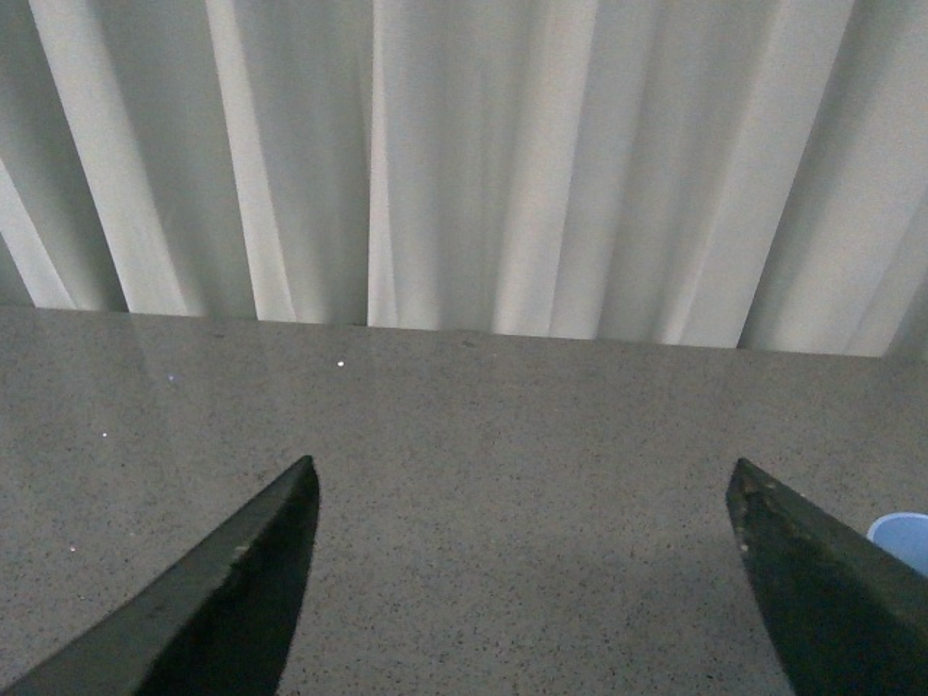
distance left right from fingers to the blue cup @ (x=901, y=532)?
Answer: It comes to 23.9 cm to the right.
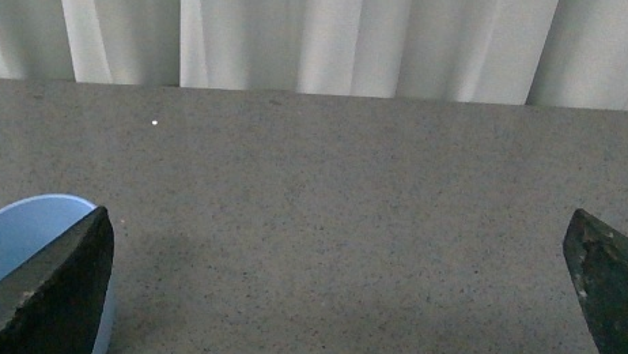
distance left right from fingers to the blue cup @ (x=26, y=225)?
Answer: It comes to 17.1 cm to the left.
